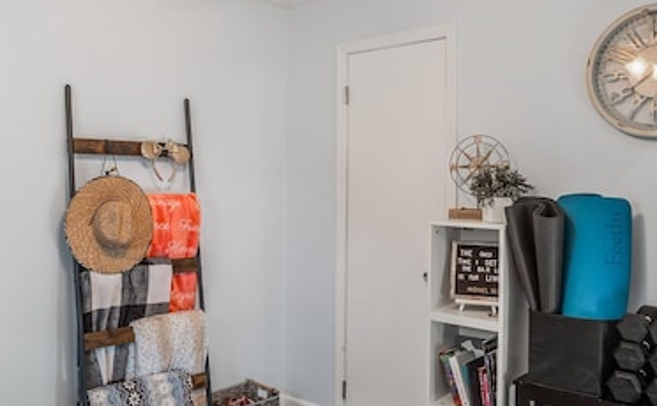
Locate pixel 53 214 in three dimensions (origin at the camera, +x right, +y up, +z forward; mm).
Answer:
(-1209, -51, 2792)

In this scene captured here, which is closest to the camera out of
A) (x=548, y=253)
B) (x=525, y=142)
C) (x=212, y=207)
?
(x=548, y=253)

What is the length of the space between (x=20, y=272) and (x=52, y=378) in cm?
50

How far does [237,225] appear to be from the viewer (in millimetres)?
3647

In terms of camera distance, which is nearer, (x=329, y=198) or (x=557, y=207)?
(x=557, y=207)

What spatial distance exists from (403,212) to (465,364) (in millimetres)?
876

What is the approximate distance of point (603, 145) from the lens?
8.85ft

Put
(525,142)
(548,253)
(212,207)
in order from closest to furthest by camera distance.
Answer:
(548,253) → (525,142) → (212,207)

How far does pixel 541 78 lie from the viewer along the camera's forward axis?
2875mm

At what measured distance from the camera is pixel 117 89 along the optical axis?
9.99 ft

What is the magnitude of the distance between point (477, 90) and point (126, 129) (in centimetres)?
166

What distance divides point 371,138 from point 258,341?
4.44ft

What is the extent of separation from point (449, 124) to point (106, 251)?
1692mm

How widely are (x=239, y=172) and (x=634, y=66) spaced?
2016 mm

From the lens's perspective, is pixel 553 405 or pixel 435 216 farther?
pixel 435 216

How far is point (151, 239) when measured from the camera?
2946mm

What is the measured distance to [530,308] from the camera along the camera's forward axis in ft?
8.19

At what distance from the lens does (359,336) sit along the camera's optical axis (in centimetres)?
353

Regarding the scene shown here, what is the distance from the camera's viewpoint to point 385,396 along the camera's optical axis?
3.42 m

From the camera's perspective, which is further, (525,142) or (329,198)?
(329,198)

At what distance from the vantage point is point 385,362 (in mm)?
3416

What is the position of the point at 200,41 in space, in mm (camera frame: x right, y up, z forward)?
(-678, 847, 3432)

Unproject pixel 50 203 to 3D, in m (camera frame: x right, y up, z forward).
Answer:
(-1.22, 0.00, 2.78)
